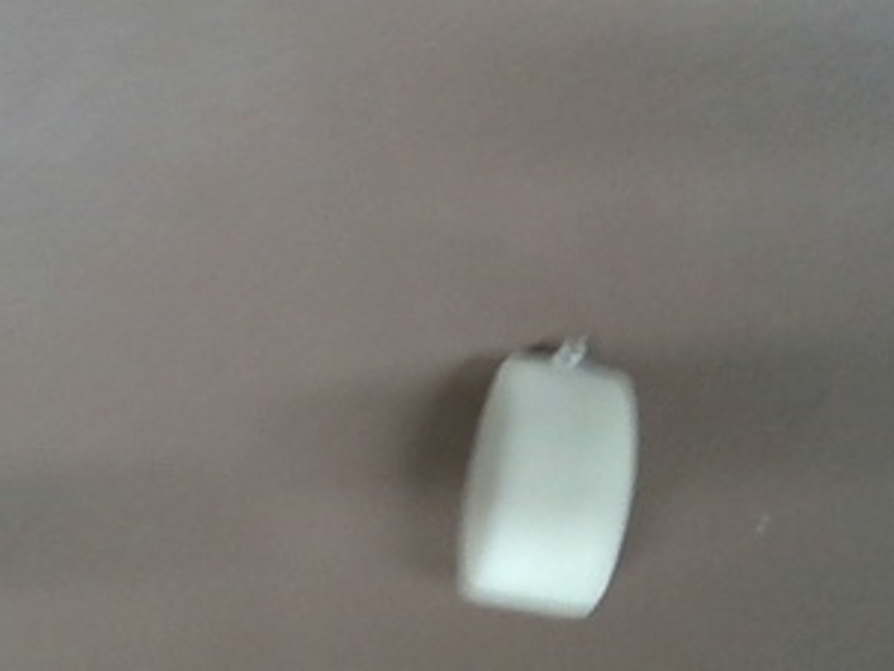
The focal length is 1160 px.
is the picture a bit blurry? yes, it's quite blurry.
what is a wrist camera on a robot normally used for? seeing what it's reaching for
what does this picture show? a blurry, whitish rounded object with a small clear bit at one end, sitting on a plain brownish-grey surface.
Ignore everything else; how wide is the object located at [550, 482]? Tell me briefly. Around 0.041 m, I'd say.
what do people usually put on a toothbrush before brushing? toothpaste
